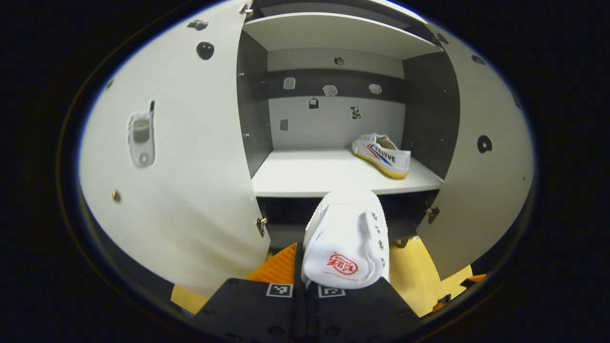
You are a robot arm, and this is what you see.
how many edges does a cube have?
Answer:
A cube has 12 edges.
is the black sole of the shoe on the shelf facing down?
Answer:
Its sole is tan/yellowish, not black.
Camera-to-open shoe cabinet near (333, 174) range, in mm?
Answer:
339
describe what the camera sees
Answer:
A gripper holds a white item of footwear with a red logo in front of an open white cabinet, where a similar one sits on a shelf.
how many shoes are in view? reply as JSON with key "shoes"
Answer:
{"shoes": 2}
